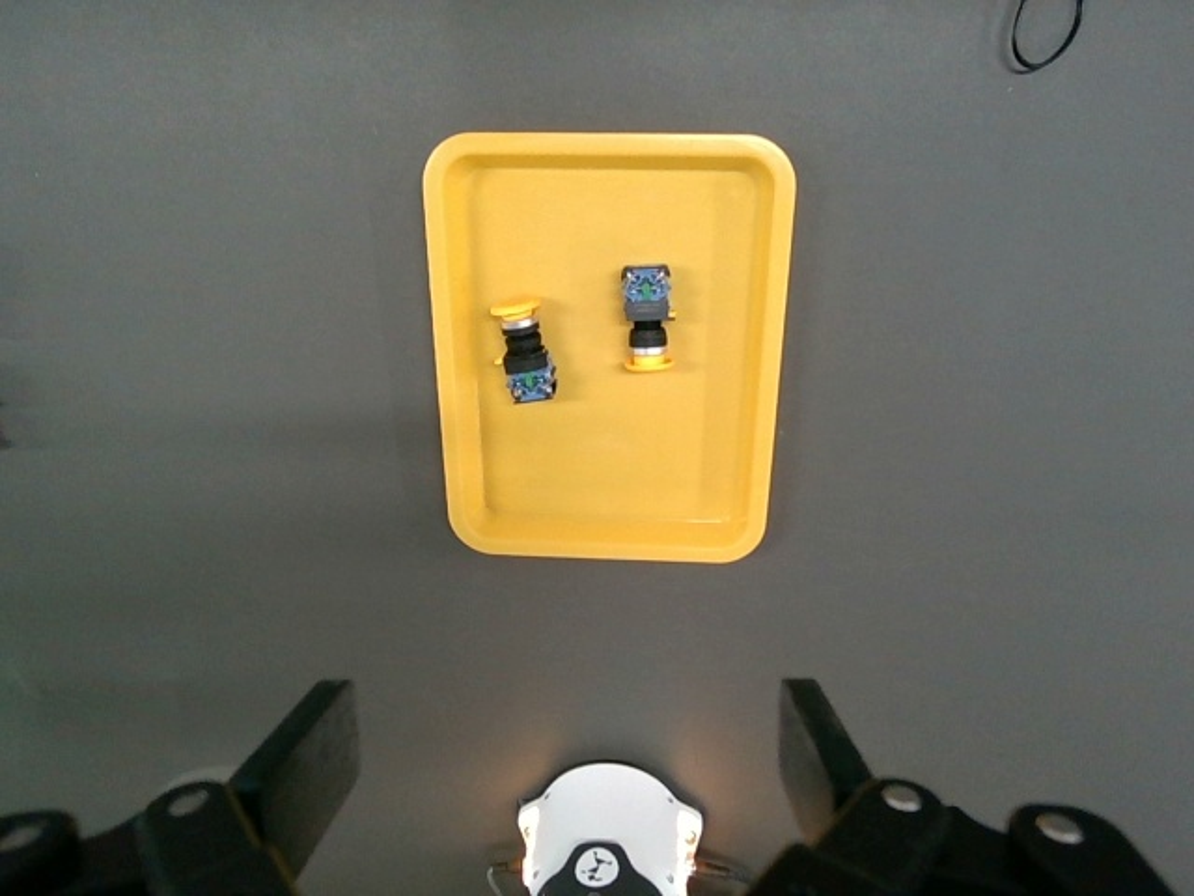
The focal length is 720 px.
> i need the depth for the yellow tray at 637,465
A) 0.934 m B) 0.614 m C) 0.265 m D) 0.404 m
B
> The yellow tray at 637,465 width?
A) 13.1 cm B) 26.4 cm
B
